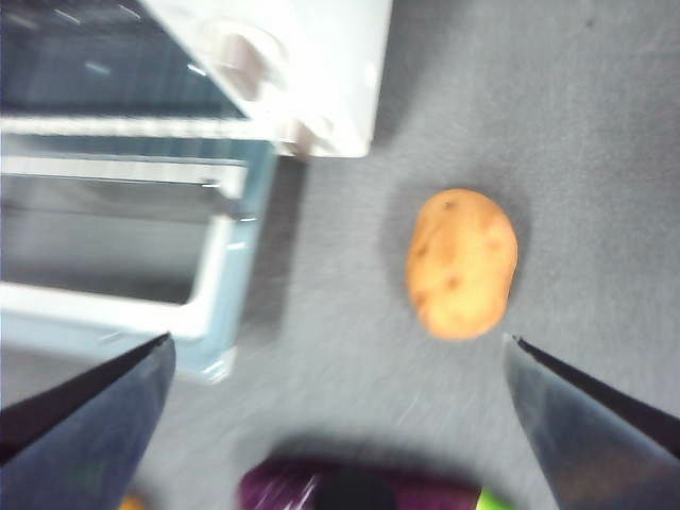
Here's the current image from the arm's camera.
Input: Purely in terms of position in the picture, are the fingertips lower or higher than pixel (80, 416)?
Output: higher
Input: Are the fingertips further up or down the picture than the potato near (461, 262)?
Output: down
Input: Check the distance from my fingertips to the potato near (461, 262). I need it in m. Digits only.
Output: 0.156
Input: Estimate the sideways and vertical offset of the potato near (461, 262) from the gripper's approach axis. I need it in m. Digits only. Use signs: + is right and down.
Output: 0.065, 0.032
